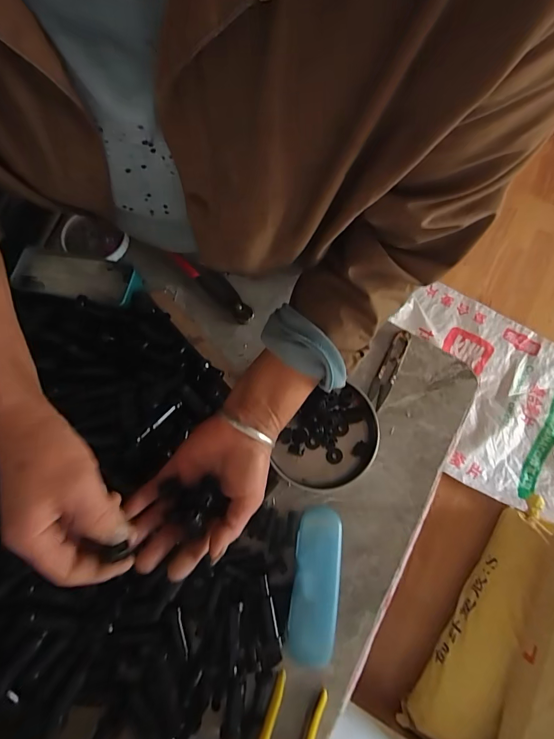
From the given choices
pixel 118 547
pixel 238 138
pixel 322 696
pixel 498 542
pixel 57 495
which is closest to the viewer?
pixel 238 138

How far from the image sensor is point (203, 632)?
0.412 meters

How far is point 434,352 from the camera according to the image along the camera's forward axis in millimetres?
515

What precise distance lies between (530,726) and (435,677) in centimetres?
24.3

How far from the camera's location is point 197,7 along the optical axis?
12.6 centimetres

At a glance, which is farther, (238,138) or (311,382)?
(311,382)

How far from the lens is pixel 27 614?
0.380m

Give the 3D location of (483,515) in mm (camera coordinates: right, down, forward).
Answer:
(671, 473, 1214)

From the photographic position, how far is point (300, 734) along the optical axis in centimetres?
39.8

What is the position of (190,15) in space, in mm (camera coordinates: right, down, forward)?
(-31, -127, 130)

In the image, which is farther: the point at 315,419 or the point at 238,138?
the point at 315,419

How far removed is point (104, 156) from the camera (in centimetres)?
22.0

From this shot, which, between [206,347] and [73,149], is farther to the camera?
[206,347]

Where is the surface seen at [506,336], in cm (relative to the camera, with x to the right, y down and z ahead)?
(89.1, -13.1, 142.6)

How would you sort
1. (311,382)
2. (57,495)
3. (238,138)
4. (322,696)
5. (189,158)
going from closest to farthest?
(238,138) < (189,158) < (57,495) < (311,382) < (322,696)

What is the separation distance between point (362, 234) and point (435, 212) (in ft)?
0.190

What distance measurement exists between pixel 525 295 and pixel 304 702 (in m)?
1.611

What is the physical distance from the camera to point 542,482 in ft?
4.284

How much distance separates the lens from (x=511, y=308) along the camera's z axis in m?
1.455

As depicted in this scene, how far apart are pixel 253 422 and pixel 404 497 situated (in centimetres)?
25.1

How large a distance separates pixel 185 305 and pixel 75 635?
393 millimetres

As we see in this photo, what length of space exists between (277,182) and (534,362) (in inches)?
61.43

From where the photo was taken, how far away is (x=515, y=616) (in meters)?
0.986
